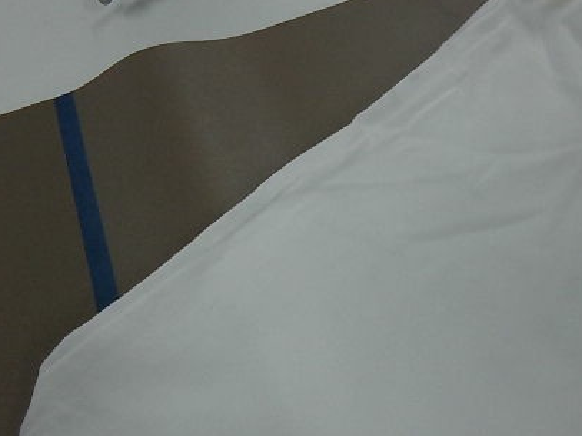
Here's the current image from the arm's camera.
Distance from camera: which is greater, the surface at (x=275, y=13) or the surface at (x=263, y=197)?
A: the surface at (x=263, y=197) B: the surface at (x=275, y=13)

B: the surface at (x=275, y=13)

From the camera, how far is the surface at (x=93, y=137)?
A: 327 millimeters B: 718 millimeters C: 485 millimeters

A: 327 millimeters

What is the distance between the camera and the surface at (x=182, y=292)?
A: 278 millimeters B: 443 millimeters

A: 278 millimeters

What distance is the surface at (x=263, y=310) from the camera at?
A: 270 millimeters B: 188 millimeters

A: 270 millimeters

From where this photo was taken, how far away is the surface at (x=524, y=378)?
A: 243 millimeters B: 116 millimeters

A: 243 millimeters

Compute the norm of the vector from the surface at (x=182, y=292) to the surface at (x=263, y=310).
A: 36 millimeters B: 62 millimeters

A: 36 millimeters

